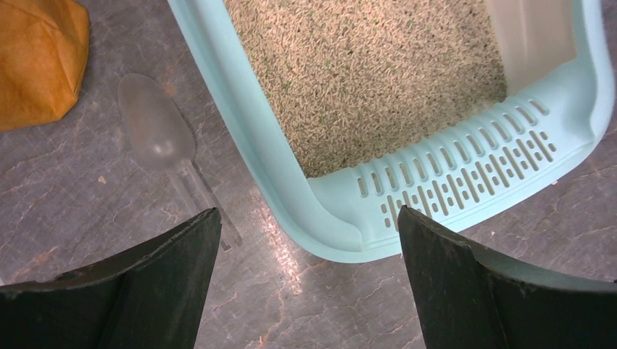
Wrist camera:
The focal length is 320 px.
1. After spinning the image a full circle, would the litter box near 474,169 lie right or left of centre? Format: JSON
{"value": "right"}
2. Moving sideways, through which edge could the litter box near 474,169 leave the frame only after the longer trip: left or right? Format: JSON
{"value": "left"}
